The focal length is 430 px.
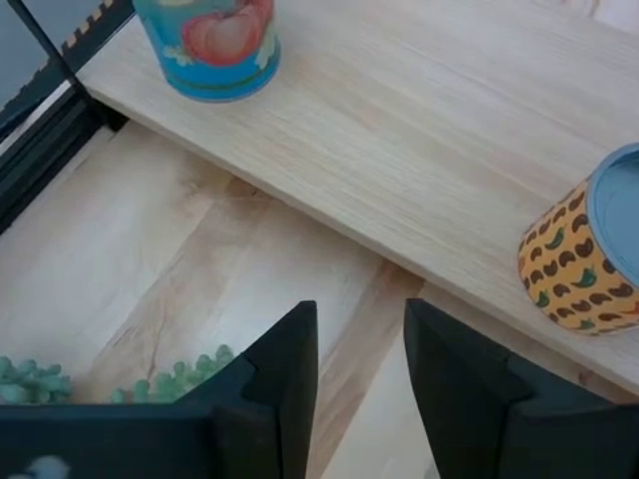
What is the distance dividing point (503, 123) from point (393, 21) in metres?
0.09

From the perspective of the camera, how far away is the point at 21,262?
9.72 inches

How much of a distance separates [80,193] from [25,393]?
0.13m

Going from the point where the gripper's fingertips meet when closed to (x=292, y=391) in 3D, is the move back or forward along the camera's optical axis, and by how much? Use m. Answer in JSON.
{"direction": "back", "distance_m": 0.043}

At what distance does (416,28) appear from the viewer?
0.26m

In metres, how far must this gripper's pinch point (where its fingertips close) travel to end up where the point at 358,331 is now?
0.13

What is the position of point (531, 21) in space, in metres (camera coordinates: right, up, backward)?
(0.128, 0.131, -0.259)

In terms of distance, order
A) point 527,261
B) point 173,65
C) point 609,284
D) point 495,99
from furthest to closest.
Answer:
point 495,99 → point 173,65 → point 527,261 → point 609,284

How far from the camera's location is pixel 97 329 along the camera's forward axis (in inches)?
9.22

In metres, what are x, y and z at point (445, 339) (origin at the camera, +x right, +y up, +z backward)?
(0.023, -0.019, -0.079)

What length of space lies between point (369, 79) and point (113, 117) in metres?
0.16

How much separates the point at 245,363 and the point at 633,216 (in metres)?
0.16

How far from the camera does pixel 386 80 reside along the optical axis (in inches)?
9.48

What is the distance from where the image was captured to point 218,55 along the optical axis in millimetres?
205

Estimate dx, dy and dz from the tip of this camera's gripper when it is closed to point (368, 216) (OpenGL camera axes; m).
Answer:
(0.013, 0.032, -0.102)

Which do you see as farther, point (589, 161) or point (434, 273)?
point (589, 161)

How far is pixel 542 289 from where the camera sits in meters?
0.19

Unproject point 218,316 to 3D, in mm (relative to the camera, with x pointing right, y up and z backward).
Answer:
(-55, -42, -238)

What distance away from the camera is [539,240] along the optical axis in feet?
0.60

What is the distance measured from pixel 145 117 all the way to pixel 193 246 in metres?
0.07

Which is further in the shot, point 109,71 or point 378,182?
point 109,71

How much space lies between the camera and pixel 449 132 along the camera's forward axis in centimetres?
22.9

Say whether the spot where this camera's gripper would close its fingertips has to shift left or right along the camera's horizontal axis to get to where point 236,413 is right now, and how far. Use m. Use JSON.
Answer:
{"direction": "left", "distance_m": 0.018}

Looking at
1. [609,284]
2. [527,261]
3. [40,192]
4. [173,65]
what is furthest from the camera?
[40,192]

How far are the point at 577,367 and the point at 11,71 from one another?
1.72 m

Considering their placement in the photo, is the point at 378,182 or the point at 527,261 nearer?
the point at 527,261

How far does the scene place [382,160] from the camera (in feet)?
0.73
